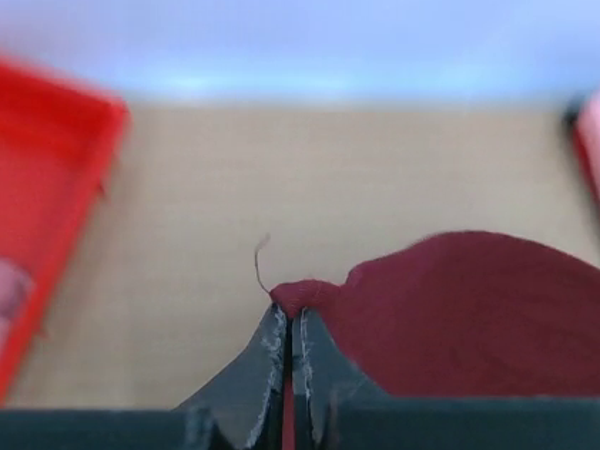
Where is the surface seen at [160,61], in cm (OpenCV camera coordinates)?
(-15.4, -17.9, 62.6)

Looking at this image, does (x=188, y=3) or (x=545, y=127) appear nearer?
(x=188, y=3)

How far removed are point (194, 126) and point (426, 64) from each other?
0.945 ft

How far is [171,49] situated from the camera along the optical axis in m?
0.611

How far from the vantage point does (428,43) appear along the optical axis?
0.648 metres

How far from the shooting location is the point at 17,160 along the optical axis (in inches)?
22.80

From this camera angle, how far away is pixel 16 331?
43.6 cm

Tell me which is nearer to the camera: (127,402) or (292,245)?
(127,402)

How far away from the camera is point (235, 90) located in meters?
0.679

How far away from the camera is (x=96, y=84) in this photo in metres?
0.644

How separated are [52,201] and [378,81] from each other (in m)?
0.403

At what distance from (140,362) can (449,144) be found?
1.486 feet

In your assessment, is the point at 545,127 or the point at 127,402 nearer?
the point at 127,402

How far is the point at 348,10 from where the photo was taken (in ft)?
1.934

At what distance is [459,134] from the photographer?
72.3 cm

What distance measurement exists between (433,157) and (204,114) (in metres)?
0.284

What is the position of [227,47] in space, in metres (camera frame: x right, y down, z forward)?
(-0.079, -0.192, 0.617)

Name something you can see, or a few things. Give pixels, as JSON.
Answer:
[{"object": "maroon cloth", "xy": [519, 328]}]
